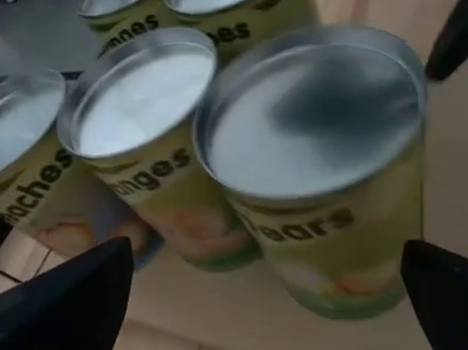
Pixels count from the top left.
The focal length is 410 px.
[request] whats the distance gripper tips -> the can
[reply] 1.0 in.
